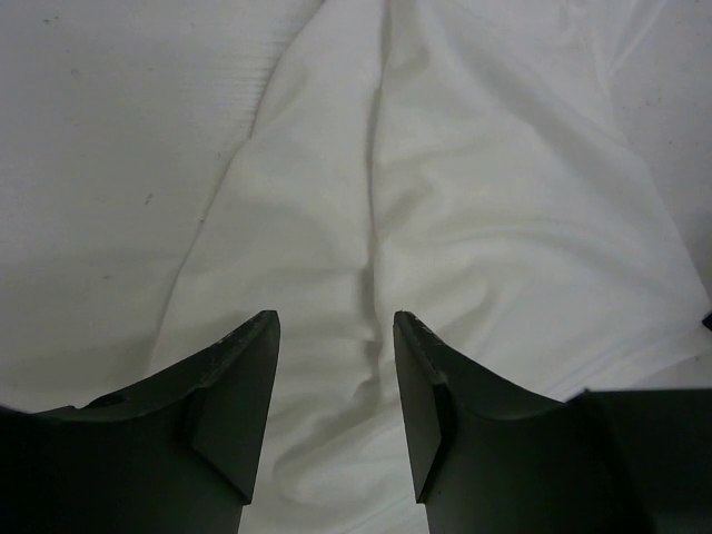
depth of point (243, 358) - 109 millimetres
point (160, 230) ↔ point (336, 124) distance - 79 millimetres
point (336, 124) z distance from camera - 172 millimetres
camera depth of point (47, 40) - 139 millimetres
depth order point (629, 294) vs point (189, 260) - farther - Point (629, 294)
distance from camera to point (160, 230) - 159 millimetres
